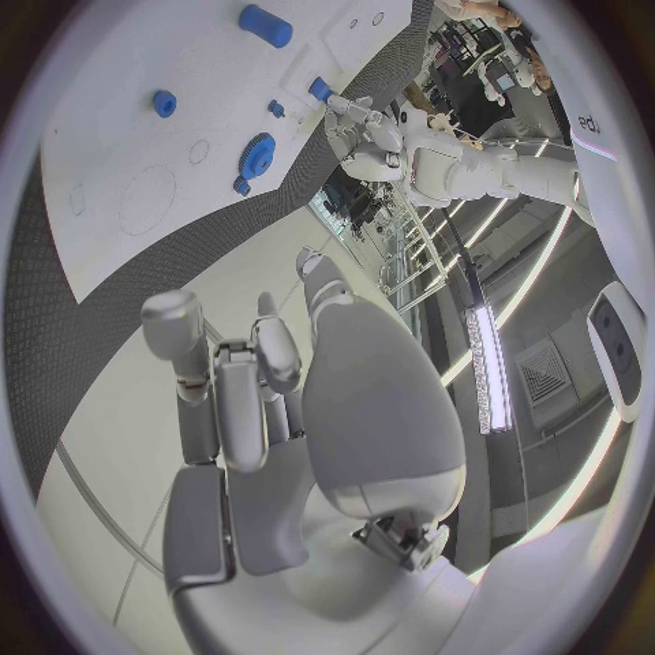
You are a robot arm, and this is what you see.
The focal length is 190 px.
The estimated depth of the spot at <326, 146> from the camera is 401 mm.
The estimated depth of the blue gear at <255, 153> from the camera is 192 mm.
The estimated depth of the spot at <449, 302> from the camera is 2211 mm.
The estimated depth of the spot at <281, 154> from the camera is 271 mm.
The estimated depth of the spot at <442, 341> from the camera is 2035 mm.
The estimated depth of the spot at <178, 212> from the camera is 161 mm.
